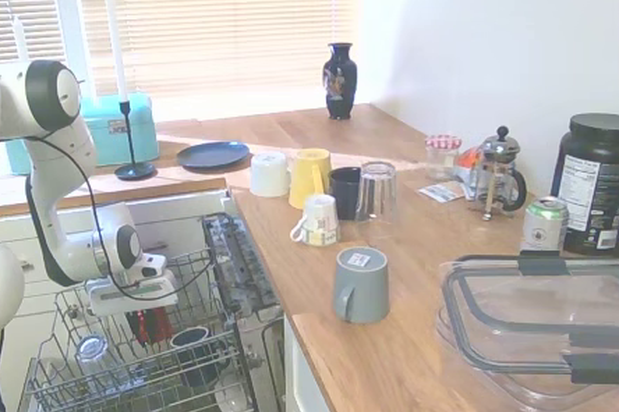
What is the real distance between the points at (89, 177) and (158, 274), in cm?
32.3
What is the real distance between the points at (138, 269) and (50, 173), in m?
0.326
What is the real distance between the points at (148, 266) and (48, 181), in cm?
31.8
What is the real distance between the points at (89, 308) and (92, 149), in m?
0.458
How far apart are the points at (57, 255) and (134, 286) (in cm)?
21.7
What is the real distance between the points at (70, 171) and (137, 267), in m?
0.320
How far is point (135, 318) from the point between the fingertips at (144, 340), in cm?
6.4
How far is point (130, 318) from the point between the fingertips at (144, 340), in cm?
7.0
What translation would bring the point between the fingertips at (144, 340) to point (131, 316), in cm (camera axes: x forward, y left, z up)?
-3.0, 2.3, 6.1
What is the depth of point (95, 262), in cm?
105.2
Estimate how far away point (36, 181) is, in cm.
95.3
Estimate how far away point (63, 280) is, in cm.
105.4
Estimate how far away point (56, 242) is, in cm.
102.2
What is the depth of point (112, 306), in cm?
121.7
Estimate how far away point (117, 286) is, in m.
1.188
